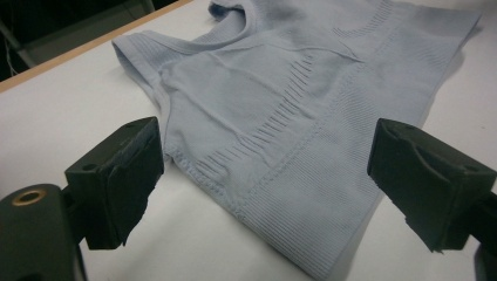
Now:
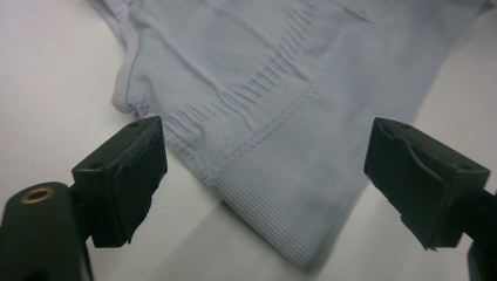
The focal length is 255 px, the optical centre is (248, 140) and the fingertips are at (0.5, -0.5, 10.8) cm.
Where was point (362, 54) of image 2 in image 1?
[359, 90]
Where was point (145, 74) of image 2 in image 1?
[178, 128]
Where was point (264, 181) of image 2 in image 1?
[284, 208]
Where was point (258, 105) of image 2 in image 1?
[272, 144]
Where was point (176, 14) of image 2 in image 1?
[198, 77]
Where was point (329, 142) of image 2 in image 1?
[338, 169]
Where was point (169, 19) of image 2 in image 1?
[193, 81]
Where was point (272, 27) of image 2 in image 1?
[278, 78]
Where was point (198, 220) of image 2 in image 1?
[230, 247]
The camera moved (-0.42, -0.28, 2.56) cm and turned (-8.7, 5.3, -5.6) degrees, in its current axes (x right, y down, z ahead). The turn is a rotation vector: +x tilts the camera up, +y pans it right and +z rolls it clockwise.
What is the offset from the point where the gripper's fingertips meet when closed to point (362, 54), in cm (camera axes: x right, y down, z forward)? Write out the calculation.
Same point in image 1: (359, 90)
Lens distortion: small
Without the rotation = (359, 90) rotated by (8.7, -5.3, 5.6) degrees = (342, 61)
Shift in x = 342 - 362 = -20 px
Pixels from centre = 342 - 248 = 94 px
Depth = (focal length * move right - pixels from centre * move ahead) / shift = (255 * (-0.42) - 94 * 2.56) / (-20) = (-107.1 - 240.64) / (-20) = -347.74 / (-20) = 17.4 cm
Right of the camera = (x - centre x) * depth / focal length = (362 - 248) * 17.4 / 255 = 7.8 cm
Down from the camera = (y - centre y) * depth / focal length = (54 - 140) * 17.4 / 255 = -5.9 cm
From the fingertips = (right, down, depth) - fingertips = (7.8, -5.9, 17.4) - (0.5, -0.5, 10.8) = (7.3, -5.4, 6.6) cm
Between the fingers? no
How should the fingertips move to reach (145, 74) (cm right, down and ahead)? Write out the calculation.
Same point in image 1: (178, 128)
Lens distortion: small
Without the rotation = (178, 128) rotated by (8.7, -5.3, 5.6) degrees = (154, 79)
Shift in x = 154 - 145 = 9 px, too small to triangulate
Depth by eye: about 14.7 cm
Right of the camera = (x - centre x) * depth / focal length = (145 - 248) * 14.7 / 255 = -5.9 cm
Down from the camera = (y - centre y) * depth / focal length = (74 - 140) * 14.7 / 255 = -3.8 cm
From the fingertips = (right, down, depth) - fingertips = (-5.9, -3.8, 14.7) - (0.5, -0.5, 10.8) = (-6.4, -3.3, 3.9) cm
Between the fingers? no
